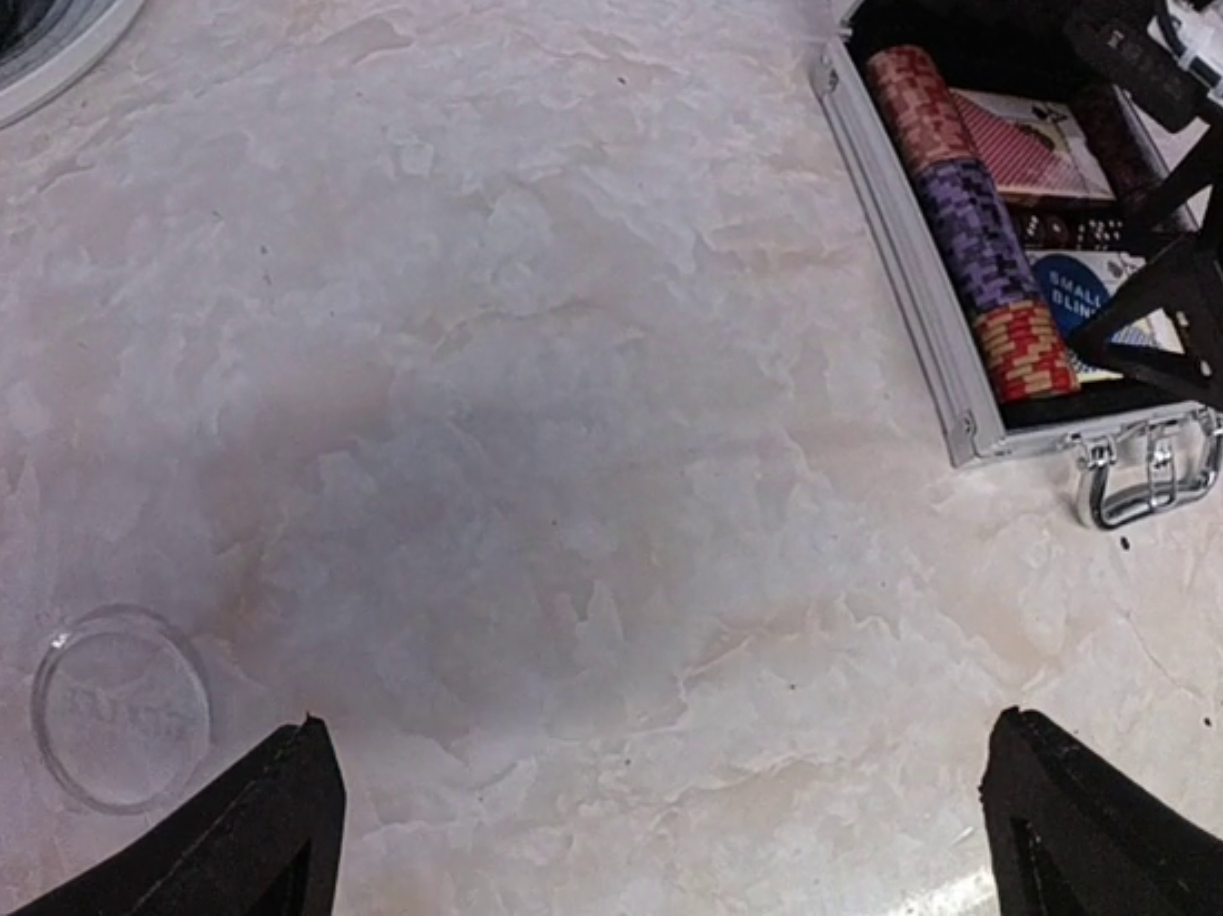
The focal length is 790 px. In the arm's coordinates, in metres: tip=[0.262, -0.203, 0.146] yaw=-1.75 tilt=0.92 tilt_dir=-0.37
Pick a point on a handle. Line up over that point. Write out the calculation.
Handle: at (1164, 492)
Going straight down, the gripper lands at: (544, 750)
Error right in the picture ~ 0.265 m
Error up in the picture ~ 0.085 m
Picture right, in the arm's axes = (cos(yaw), sin(yaw)) = (cos(-1.75), sin(-1.75)) = (-0.178, -0.984)
Picture up, in the arm's axes = (-sin(yaw), cos(yaw)) = (0.984, -0.178)
Move = error right * picture right + error up * picture up = 0.265 * (-0.178, -0.984) + 0.085 * (0.984, -0.178) = (0.036, -0.276) m
Goal = tip + move = (0.262, -0.203) + (0.036, -0.276) = (0.298, -0.479) m
Distance to move = sqrt(0.036**2 + (-0.276)**2) = 0.278 m
Lined up before the move (within 0.02 m)? 0.278 >= 0.02, so no
